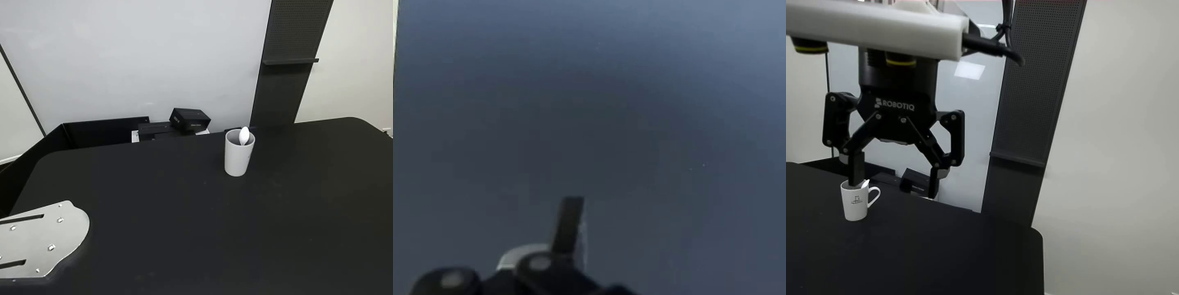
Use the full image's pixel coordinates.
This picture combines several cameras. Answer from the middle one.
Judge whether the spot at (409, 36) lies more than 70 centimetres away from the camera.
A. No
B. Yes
A
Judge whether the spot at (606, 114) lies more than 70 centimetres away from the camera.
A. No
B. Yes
A
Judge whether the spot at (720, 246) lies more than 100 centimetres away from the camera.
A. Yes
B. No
B
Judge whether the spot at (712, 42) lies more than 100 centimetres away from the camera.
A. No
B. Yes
A
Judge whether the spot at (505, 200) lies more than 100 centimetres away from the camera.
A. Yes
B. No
B
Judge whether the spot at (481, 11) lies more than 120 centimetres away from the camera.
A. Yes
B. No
B
